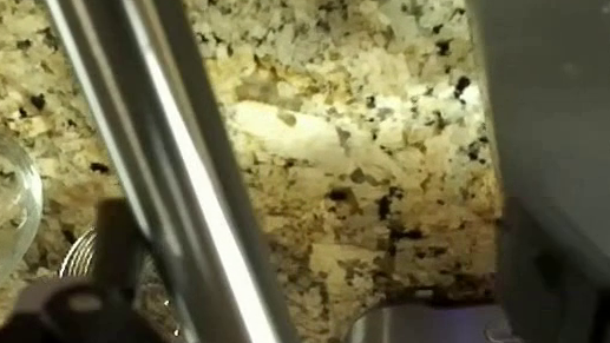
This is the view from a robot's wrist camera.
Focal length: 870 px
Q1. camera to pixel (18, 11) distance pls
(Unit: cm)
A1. 45.4

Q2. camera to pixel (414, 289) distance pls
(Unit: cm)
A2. 53.6

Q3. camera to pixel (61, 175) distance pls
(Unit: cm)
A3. 51.6

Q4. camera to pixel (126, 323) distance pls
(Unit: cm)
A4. 11.3

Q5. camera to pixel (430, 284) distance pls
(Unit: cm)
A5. 53.4

